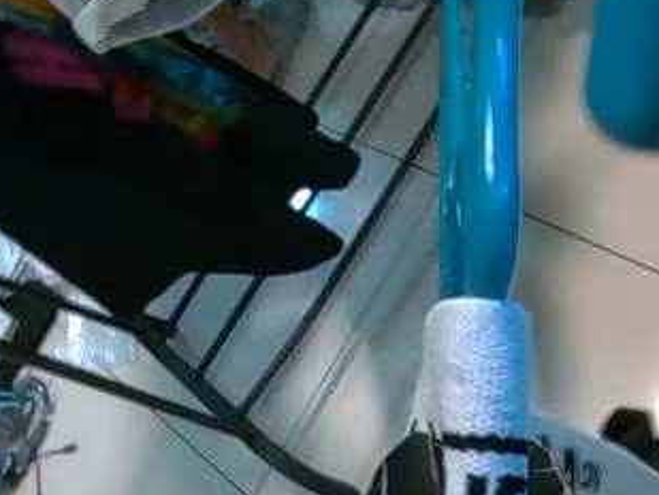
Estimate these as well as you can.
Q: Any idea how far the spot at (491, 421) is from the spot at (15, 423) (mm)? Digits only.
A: 1542
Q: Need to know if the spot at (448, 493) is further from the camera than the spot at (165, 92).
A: Nope.
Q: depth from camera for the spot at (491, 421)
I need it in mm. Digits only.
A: 77
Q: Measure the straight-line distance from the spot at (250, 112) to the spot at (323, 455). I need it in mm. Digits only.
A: 514
